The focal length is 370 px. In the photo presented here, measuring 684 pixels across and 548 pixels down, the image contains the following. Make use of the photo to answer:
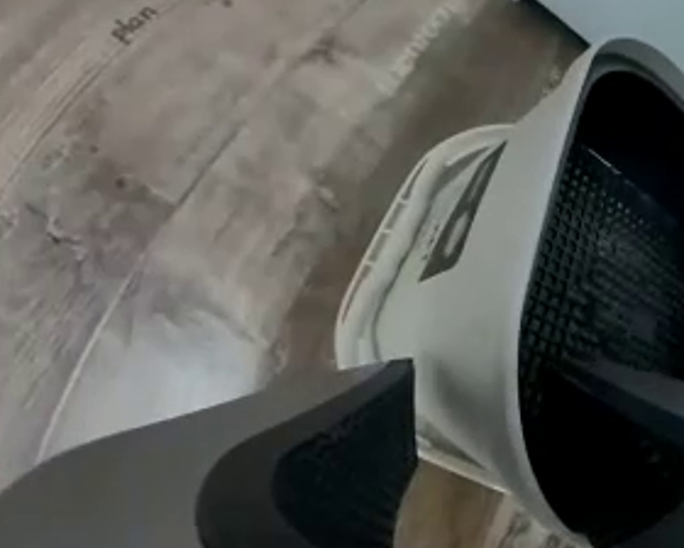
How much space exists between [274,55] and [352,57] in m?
0.06

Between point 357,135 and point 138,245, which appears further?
point 357,135

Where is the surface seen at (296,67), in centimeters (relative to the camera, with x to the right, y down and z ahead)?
(-4.3, -15.5, 26.6)

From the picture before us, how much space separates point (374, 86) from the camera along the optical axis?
0.907 feet

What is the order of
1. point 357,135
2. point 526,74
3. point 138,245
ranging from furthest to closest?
point 526,74
point 357,135
point 138,245

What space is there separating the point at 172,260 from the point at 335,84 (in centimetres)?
17.2

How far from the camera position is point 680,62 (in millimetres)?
246

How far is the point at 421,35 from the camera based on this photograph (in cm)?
28.8

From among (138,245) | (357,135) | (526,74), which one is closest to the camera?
(138,245)

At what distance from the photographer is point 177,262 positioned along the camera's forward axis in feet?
0.81

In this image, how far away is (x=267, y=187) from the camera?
0.26 m

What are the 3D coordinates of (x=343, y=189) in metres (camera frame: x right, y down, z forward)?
(-0.001, -0.060, 0.267)

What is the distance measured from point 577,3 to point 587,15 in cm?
2.0

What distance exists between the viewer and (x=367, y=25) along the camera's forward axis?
0.28 m

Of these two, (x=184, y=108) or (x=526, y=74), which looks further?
(x=526, y=74)

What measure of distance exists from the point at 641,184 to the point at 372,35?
0.835 feet

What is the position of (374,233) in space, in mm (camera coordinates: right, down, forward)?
(23, -28, 269)

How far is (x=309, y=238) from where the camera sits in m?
0.26

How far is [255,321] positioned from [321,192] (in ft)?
0.32

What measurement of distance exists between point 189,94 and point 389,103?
152mm

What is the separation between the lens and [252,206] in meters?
0.26

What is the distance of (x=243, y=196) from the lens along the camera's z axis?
256 millimetres
